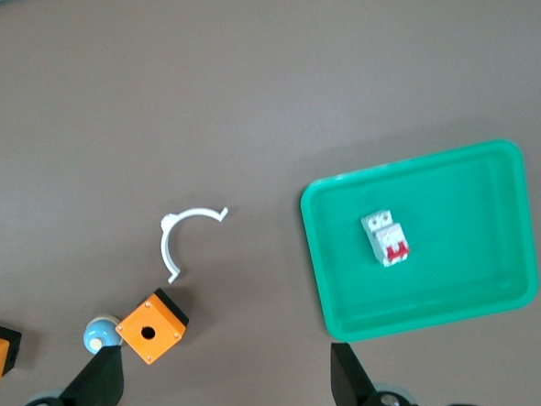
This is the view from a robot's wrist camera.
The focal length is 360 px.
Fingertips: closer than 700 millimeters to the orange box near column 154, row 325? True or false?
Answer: true
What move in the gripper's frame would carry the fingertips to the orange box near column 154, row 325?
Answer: left by 130 millimeters, down by 140 millimeters, forward by 358 millimeters
